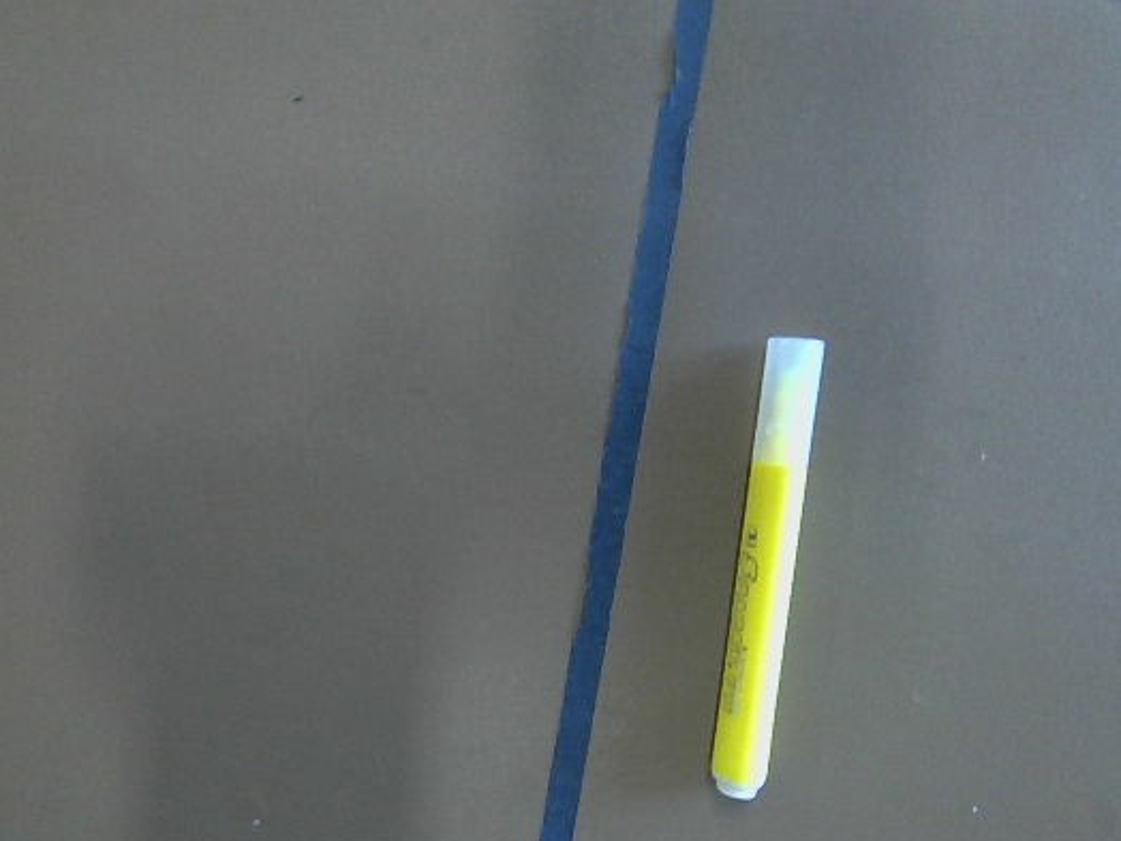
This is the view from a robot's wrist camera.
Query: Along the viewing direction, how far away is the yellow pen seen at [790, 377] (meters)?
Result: Along the camera's viewing axis, the yellow pen seen at [790, 377] is 0.277 meters out.
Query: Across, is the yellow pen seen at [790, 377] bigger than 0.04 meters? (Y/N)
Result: N
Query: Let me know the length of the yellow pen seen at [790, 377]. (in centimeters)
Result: Judging from the image, the yellow pen seen at [790, 377] is about 13.2 centimeters long.
